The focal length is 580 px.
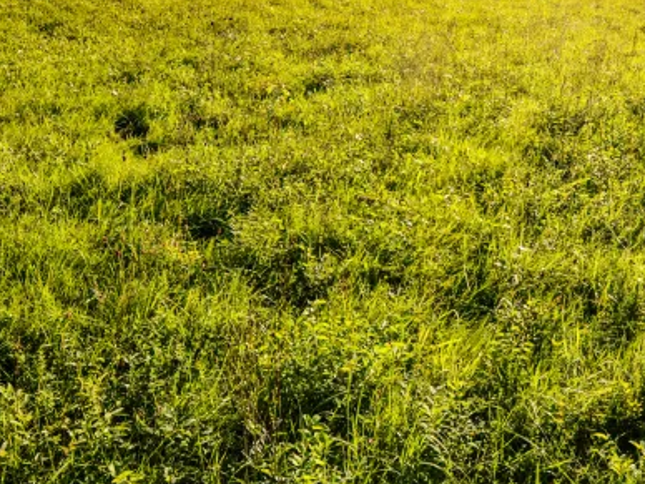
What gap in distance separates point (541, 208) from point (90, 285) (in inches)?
141

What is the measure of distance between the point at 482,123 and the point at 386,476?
5239mm

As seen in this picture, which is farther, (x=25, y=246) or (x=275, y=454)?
(x=25, y=246)

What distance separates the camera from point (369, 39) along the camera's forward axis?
11.4 meters

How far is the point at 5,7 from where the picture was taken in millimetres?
13716

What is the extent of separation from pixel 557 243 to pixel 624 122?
347 cm

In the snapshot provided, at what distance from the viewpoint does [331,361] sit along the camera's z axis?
338 centimetres

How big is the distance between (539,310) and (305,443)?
6.00ft

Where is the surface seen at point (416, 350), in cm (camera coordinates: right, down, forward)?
(60, 64, 359)

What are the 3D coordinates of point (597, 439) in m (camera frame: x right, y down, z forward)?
(1.47, 1.06, 2.99)

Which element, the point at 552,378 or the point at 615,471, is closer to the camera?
the point at 615,471

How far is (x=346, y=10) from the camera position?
14.0m

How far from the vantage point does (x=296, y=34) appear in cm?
1179

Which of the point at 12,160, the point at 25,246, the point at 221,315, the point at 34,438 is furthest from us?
the point at 12,160

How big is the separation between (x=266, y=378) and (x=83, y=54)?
8481mm

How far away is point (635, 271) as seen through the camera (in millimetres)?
4074

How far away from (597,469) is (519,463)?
394mm

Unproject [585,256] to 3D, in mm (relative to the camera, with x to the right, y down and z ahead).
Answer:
(2107, 137, 4335)

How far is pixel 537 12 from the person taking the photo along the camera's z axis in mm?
14763

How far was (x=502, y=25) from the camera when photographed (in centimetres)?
1304

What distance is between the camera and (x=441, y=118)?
24.2ft

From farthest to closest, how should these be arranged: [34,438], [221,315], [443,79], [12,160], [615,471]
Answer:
[443,79] → [12,160] → [221,315] → [34,438] → [615,471]

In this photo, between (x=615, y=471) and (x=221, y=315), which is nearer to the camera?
(x=615, y=471)
